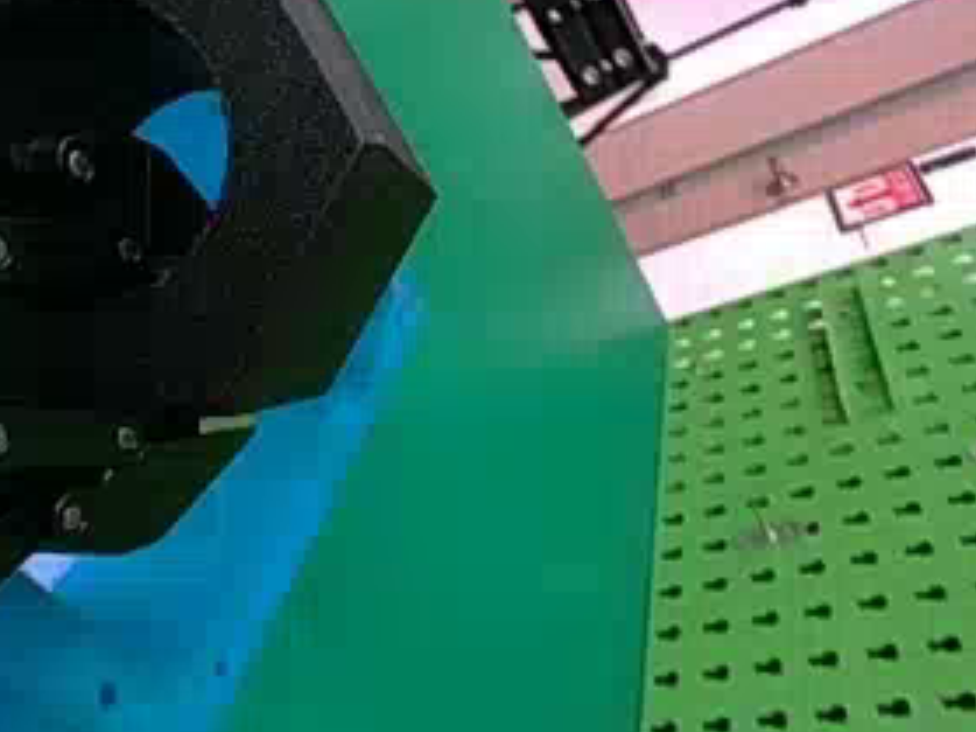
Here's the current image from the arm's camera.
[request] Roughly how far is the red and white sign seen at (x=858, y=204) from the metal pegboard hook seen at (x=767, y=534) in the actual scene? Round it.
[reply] About 89 centimeters.
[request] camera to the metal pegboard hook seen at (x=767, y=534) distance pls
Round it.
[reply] I'd estimate 80 centimeters.
